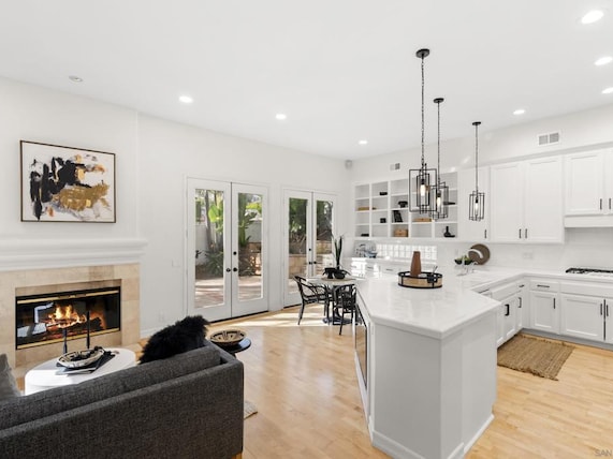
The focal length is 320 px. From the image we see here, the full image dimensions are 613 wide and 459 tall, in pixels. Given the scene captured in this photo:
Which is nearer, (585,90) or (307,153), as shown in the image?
(585,90)

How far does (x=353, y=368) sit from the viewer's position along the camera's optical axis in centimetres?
346

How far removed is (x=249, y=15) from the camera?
244cm

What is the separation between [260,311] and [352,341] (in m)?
2.10

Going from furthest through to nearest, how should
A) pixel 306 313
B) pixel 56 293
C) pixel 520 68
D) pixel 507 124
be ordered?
pixel 306 313 > pixel 507 124 > pixel 56 293 > pixel 520 68

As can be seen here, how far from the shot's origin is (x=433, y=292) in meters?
2.80

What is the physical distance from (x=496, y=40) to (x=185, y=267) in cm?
464

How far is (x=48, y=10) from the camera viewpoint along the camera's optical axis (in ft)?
7.91

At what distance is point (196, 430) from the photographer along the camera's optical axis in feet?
5.60

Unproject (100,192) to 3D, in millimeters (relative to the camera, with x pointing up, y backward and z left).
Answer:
(454, -4047, 2519)

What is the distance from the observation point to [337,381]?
10.4 feet

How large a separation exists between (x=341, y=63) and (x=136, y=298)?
149 inches

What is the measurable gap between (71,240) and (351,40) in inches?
147

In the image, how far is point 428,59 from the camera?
117 inches

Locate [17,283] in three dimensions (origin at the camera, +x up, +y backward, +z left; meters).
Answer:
(-0.58, -3.56, 3.08)

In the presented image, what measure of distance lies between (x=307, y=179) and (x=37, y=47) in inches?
171

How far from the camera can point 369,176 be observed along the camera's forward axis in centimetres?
694

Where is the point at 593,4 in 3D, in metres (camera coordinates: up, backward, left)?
(1.59, -2.21, -2.03)

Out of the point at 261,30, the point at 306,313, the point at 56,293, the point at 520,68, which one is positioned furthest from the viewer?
the point at 306,313

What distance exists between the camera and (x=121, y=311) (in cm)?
421

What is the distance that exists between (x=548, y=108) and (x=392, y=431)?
14.5ft

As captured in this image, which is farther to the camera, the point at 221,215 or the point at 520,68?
the point at 221,215

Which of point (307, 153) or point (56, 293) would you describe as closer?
point (56, 293)
